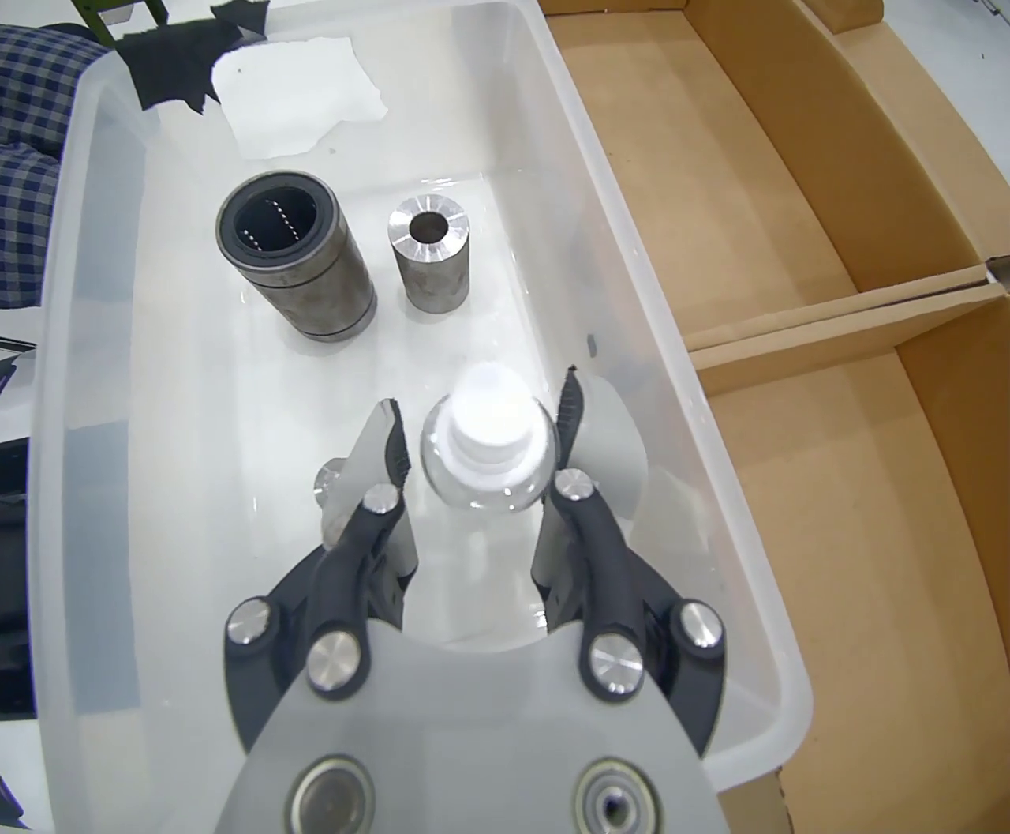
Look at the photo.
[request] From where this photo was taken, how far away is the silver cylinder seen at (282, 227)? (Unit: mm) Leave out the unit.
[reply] 177
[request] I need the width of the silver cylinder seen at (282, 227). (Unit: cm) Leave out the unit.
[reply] 4.9
